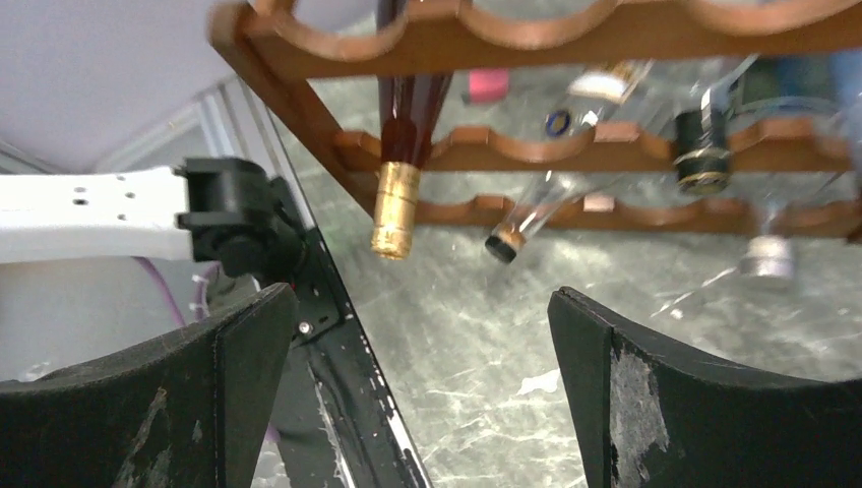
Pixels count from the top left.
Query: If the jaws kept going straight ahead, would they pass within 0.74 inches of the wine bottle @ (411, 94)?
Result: No
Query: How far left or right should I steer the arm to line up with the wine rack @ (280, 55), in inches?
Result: 3.2 to the left
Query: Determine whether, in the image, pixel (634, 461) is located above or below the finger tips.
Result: Below
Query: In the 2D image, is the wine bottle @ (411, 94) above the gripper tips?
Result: Yes
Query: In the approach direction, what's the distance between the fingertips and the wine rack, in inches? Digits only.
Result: 5.9
